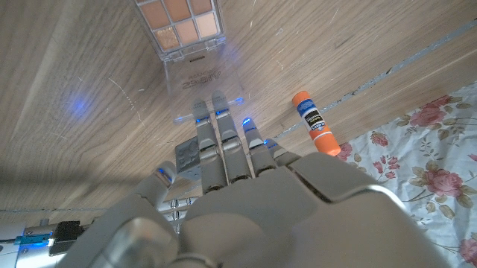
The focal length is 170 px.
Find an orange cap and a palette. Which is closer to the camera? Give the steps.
Orange cap: pixel (302, 96), depth ≈ 27.2 cm
Palette: pixel (182, 21), depth ≈ 15.0 cm
Depths: 15.0 < 27.2
Answer: palette
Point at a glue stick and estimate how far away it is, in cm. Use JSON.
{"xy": [322, 136], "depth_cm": 23.8}
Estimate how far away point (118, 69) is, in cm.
17.6
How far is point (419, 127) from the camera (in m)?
0.433
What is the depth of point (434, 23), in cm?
22.9
